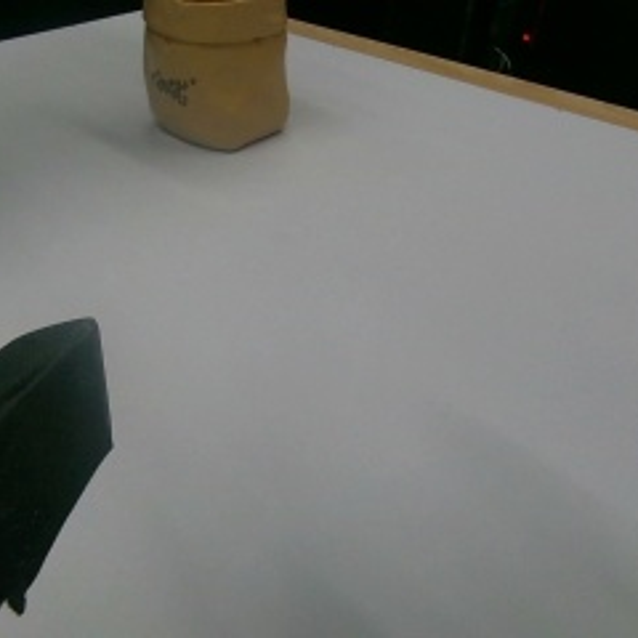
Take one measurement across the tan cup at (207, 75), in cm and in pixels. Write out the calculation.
Real size ≈ 7.8 cm
Opposite edges: (144, 75), (285, 75)
Size in the image = 285 − 144 = 141 px
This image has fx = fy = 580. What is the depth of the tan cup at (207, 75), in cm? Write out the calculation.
Depth = focal length × real size / size in the image = 580 × 7.8 / 141 = 32.1 cm
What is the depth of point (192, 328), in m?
0.21
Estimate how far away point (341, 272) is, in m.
0.24
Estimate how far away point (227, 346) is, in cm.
20.7
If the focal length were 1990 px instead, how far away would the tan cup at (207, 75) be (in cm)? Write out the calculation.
Depth = focal length × real size / size in the image = 1990 × 7.8 / 141 = 110.1 cm
